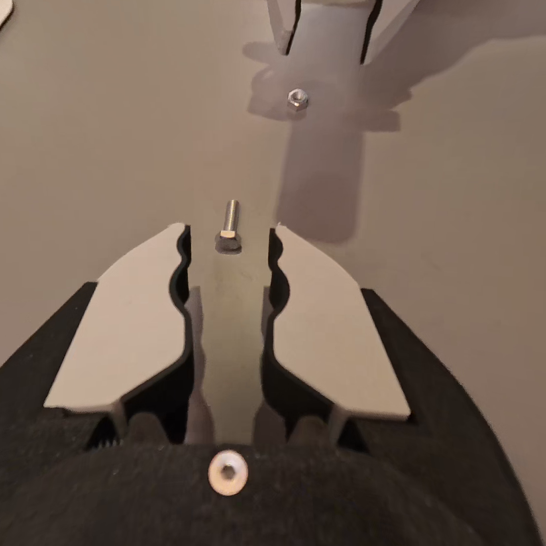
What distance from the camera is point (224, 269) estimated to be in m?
0.184

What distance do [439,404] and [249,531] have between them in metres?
0.045

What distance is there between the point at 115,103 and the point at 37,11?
0.455 feet

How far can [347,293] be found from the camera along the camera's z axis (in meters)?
0.095

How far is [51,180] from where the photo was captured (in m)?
0.191

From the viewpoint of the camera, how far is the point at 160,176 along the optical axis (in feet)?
0.654

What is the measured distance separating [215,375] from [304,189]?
123 millimetres

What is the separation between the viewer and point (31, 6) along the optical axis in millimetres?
242

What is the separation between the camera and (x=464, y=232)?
0.670ft

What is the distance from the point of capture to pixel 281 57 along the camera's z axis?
241 mm

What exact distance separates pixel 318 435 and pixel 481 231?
190mm

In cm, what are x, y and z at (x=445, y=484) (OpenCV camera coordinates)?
(2.7, 3.4, 5.9)

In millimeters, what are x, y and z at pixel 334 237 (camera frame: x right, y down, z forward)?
(34, -23, 196)

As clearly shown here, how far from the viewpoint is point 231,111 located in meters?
0.221

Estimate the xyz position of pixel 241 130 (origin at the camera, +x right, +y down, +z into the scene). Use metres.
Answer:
(-0.024, -0.101, 0.216)

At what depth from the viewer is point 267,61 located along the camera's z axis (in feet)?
0.784
